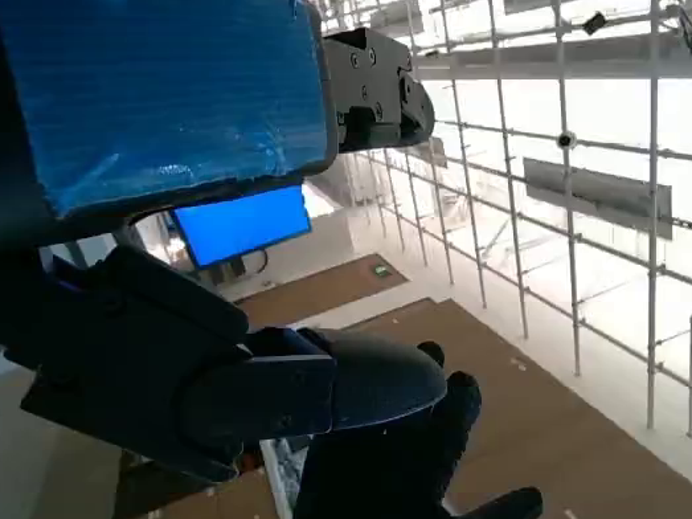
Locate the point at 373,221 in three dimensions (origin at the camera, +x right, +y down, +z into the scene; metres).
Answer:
(0.310, -0.423, 5.846)

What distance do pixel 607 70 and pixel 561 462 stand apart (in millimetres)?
1927

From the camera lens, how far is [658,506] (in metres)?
2.185

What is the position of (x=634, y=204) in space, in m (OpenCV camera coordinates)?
(1.549, -0.295, 2.797)

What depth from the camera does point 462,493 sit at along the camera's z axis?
2.442 metres

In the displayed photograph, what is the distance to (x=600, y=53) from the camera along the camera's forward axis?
259.3 cm

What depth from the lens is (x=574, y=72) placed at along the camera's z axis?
9.149 ft

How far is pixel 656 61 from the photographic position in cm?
229.6

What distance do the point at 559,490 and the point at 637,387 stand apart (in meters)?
0.945

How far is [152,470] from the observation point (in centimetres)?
287.7

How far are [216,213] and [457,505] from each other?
1824mm

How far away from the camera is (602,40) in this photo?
256.0 cm

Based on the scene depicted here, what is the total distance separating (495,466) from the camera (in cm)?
253.4

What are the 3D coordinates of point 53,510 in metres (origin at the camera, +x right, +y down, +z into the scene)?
(-1.231, 1.056, 2.136)

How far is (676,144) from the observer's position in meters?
2.453
